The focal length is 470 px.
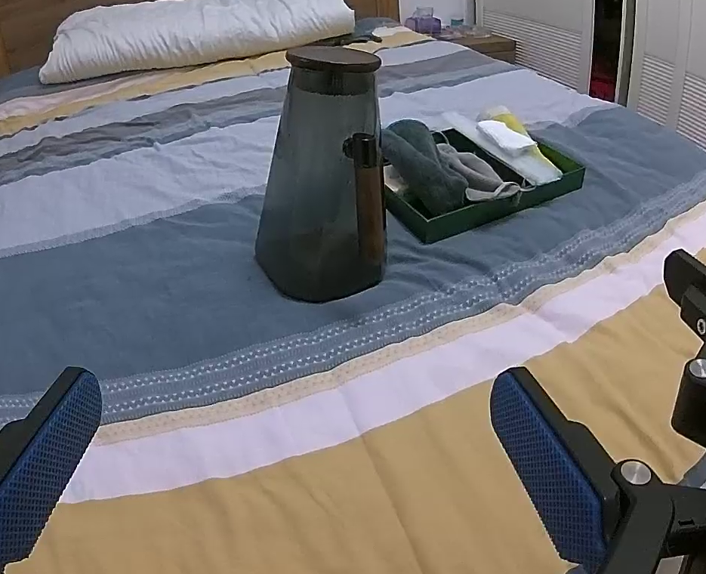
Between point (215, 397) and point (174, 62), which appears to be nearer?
point (215, 397)

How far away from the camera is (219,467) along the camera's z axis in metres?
0.31

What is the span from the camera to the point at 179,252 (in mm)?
516

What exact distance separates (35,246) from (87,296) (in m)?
0.17

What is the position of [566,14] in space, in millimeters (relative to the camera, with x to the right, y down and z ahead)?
(961, -1111, 1579)

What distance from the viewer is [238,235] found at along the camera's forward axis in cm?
54.2

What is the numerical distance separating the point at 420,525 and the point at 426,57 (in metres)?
1.27

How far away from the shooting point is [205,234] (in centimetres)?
54.6

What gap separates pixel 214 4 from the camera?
50.23 inches

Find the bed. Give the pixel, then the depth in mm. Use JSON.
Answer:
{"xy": [214, 524], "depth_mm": 278}

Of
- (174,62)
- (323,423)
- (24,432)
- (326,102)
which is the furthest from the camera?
(174,62)

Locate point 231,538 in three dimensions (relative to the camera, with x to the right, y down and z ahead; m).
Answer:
(-0.075, 0.171, 0.271)

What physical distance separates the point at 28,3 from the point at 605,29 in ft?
7.50

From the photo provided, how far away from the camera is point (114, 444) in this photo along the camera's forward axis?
1.049 ft

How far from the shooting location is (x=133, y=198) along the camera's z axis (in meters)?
0.62

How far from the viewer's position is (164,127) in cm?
86.6

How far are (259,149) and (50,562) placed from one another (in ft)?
2.18

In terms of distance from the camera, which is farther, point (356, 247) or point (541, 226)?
point (541, 226)
